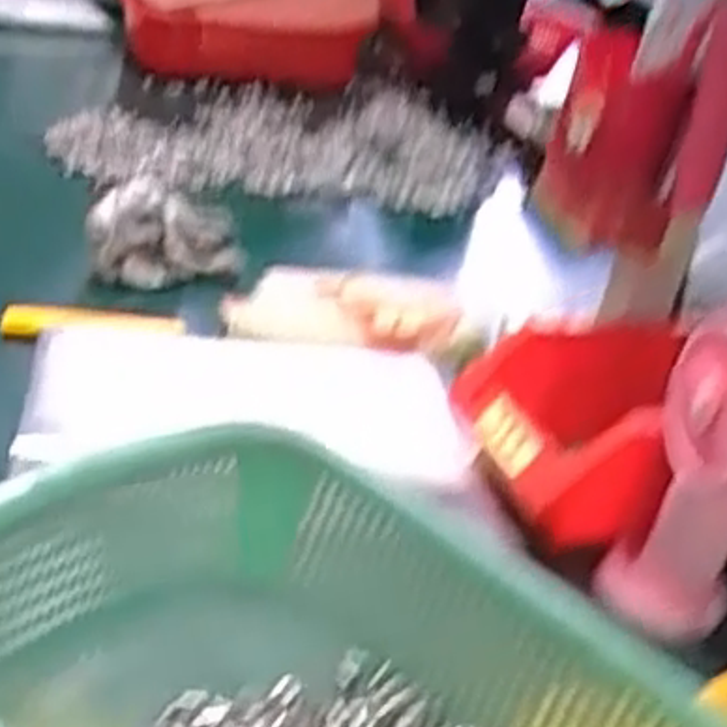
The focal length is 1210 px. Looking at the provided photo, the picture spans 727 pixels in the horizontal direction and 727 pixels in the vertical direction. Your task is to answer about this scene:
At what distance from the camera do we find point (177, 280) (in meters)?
0.892

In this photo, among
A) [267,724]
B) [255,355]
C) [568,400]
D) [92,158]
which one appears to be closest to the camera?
[267,724]

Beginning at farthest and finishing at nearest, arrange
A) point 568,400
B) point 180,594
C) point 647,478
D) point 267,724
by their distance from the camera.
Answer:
1. point 568,400
2. point 647,478
3. point 180,594
4. point 267,724

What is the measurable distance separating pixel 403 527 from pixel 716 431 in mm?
155

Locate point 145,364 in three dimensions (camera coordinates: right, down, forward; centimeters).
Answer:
(-13.8, 0.1, 75.8)

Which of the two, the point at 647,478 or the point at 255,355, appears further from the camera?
the point at 255,355

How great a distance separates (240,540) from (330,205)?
2.214 feet

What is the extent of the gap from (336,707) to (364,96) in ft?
3.539

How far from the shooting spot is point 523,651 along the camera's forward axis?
471mm

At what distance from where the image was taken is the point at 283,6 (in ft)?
4.663

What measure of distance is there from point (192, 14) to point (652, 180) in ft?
2.833

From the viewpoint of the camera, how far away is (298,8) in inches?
56.52

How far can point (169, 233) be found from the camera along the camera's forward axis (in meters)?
0.857

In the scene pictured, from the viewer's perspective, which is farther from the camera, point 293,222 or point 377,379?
point 293,222

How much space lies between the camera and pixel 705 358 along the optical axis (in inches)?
22.66

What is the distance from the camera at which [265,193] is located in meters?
1.095

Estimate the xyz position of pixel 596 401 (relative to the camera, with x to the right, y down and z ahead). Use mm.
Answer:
(129, 23, 701)

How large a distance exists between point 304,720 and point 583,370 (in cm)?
30.9

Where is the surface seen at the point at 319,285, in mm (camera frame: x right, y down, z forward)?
(-31, -52, 838)

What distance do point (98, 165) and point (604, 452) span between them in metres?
0.647

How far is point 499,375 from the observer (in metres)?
0.692

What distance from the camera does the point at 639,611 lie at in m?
0.598
